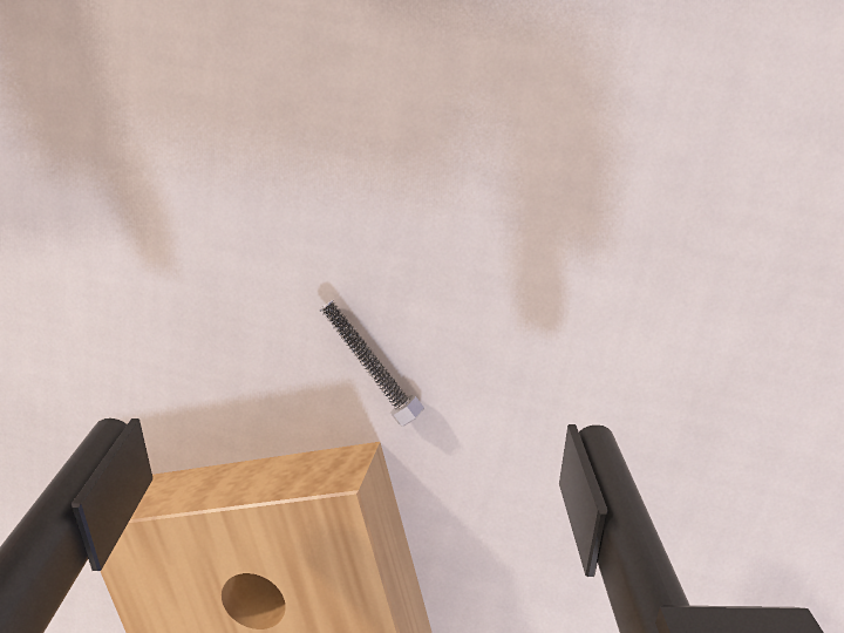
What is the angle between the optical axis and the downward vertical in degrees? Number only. 19
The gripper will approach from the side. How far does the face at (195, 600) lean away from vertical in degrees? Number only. 90
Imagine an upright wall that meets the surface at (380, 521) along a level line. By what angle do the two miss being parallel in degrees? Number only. 0
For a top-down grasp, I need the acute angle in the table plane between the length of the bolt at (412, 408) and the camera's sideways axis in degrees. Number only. 53
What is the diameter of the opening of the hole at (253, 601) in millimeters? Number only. 15
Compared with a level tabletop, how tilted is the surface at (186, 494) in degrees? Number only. 90
